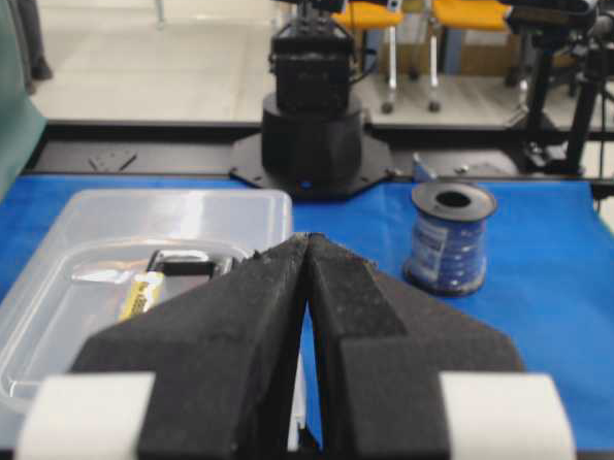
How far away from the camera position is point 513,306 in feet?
0.38

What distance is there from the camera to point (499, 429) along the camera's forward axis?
0.179ft

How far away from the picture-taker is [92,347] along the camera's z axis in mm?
66

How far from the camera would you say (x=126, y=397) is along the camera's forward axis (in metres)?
0.06

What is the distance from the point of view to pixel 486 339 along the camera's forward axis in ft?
0.21

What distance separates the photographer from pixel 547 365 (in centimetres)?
10.4

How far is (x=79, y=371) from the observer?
0.06 meters

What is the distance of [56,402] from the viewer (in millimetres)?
60

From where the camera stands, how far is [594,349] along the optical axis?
91 mm
